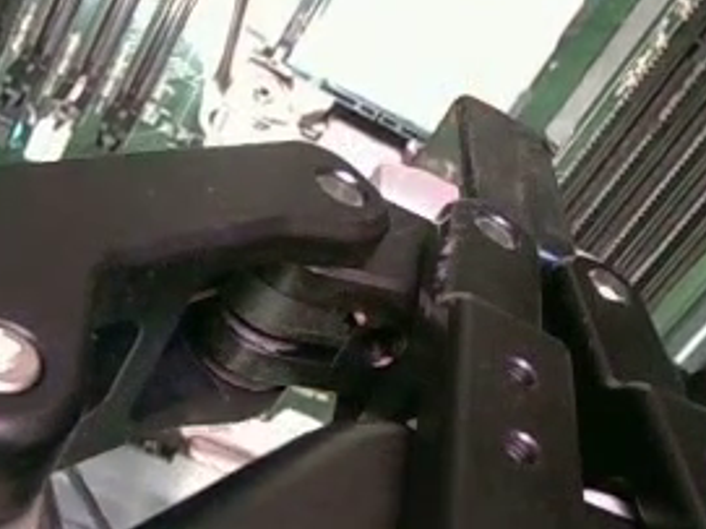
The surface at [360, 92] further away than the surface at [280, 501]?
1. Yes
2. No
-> 1.
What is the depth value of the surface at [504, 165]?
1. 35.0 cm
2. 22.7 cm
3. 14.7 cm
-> 3.
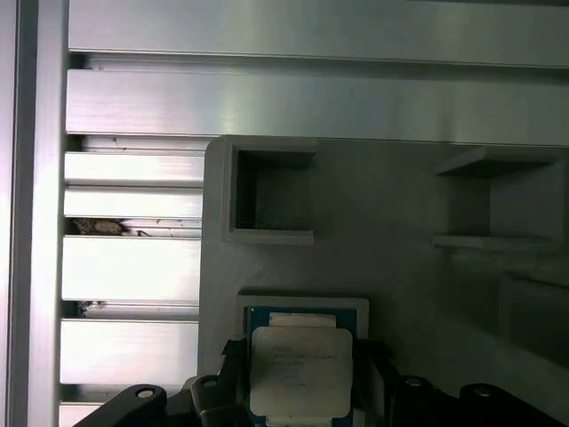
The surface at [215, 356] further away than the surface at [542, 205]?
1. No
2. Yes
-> 2.
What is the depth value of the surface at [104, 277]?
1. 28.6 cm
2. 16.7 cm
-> 2.
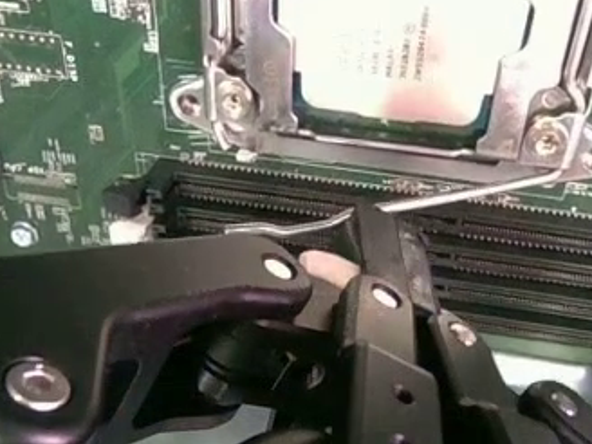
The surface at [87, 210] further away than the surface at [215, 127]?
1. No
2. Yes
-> 2.
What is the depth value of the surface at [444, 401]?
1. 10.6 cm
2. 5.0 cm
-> 1.
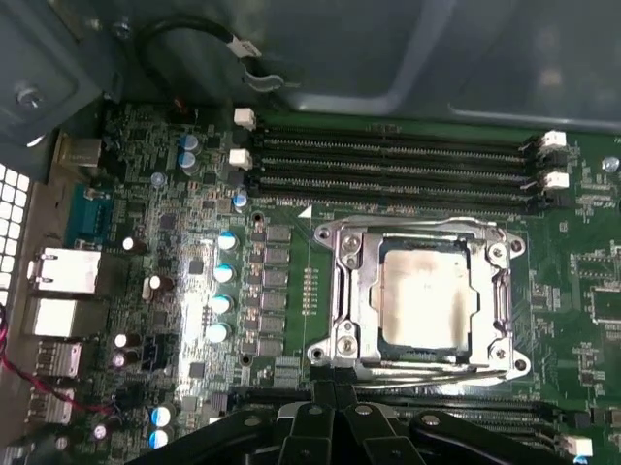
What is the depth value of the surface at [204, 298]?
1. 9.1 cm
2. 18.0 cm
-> 2.
